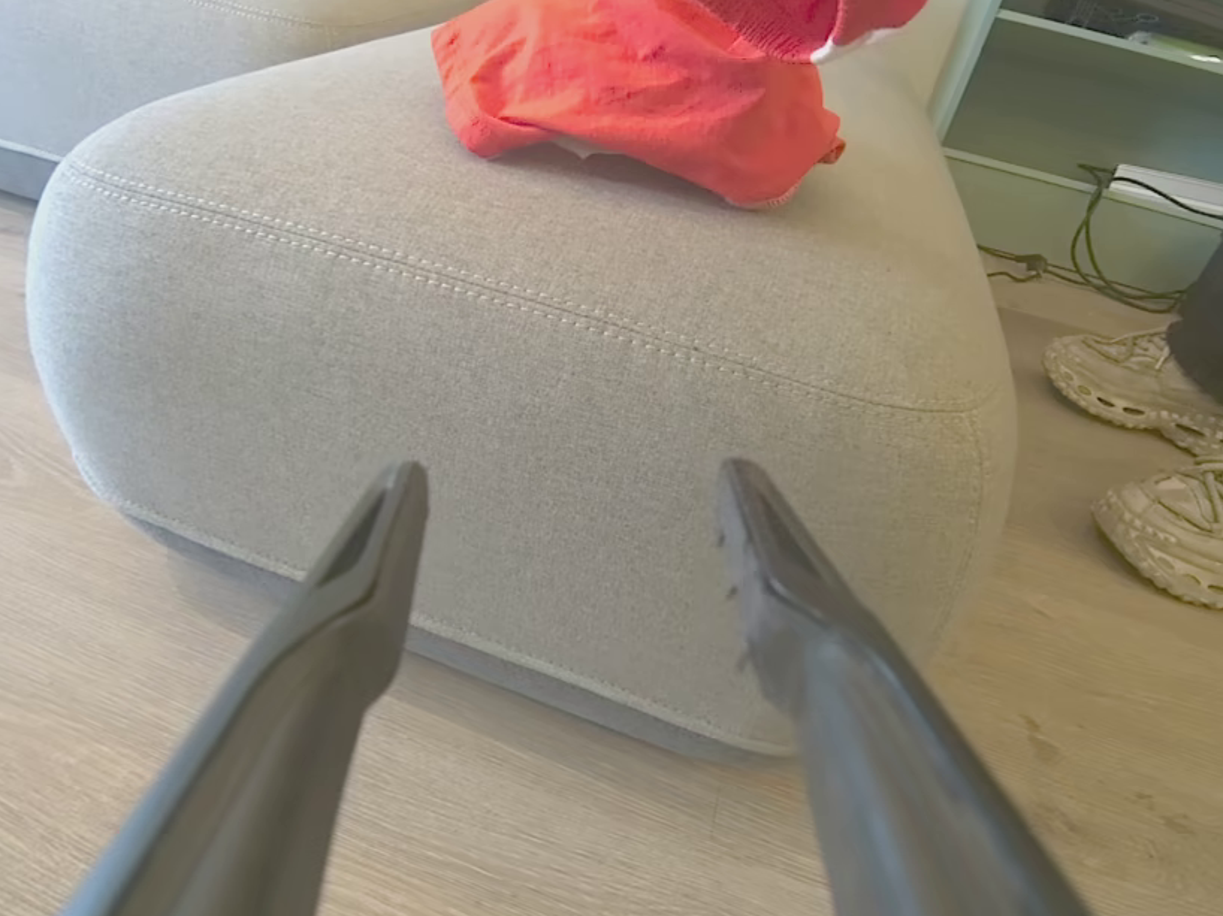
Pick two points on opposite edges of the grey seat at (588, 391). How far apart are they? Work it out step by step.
True span ≈ 55.2 cm
Edge pixels: (35, 360), (1017, 416)
Apparent span = sqrt((1017 - 35)^2 + (416 - 360)^2) = 984 px
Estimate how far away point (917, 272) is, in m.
0.378
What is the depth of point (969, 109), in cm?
145.3
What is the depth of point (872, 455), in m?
0.322
